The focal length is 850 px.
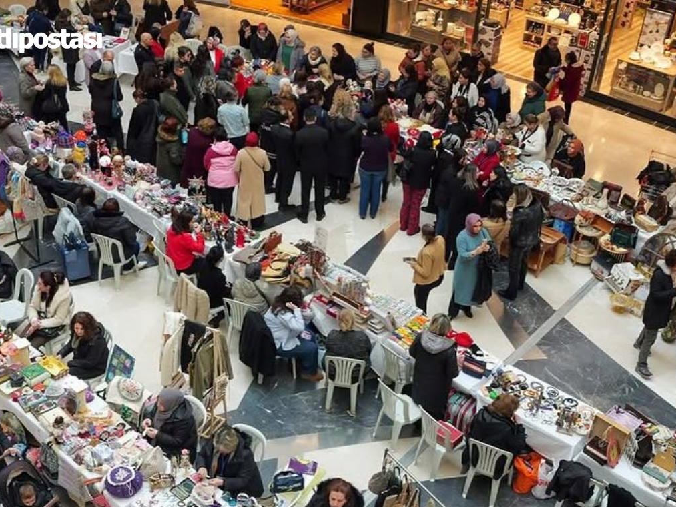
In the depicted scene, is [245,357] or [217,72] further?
[217,72]

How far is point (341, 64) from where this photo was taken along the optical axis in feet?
44.6

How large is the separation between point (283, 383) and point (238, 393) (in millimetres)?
458

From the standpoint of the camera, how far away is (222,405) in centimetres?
822

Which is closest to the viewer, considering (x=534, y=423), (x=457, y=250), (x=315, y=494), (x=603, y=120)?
(x=315, y=494)

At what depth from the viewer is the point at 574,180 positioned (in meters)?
10.9

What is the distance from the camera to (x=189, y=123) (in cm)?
1338

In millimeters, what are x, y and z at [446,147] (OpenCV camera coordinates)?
(1338, -1301, 10397)

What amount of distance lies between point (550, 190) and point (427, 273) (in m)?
2.91

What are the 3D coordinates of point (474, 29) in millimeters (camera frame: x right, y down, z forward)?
(2730, -4481, 16854)

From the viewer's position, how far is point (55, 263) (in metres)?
10.1

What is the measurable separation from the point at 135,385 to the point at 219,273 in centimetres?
177

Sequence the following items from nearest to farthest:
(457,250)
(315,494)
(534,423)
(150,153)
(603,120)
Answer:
(315,494) → (534,423) → (457,250) → (150,153) → (603,120)

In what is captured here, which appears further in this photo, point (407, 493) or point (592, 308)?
point (592, 308)

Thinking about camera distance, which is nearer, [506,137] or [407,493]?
[407,493]

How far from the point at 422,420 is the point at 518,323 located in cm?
262

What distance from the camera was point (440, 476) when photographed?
752 cm

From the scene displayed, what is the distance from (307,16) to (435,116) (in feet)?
26.6

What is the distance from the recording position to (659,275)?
831cm

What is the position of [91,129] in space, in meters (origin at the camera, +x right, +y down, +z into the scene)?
(-3.27, -1.64, 11.27)

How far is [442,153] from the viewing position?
10366mm

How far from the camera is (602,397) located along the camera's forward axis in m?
8.62

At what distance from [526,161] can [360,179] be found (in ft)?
7.41
